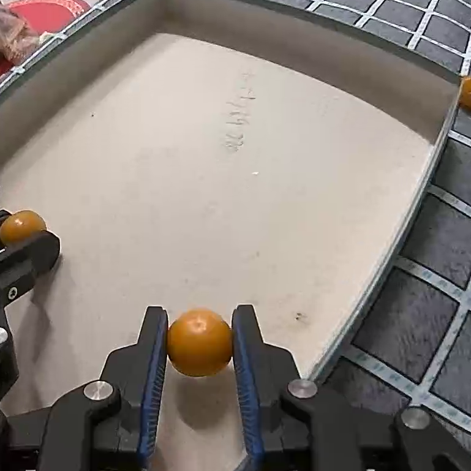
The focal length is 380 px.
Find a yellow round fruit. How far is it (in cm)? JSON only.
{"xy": [198, 340], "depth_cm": 10.6}
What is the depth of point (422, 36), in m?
0.20
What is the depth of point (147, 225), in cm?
16.4
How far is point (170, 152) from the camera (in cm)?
18.2
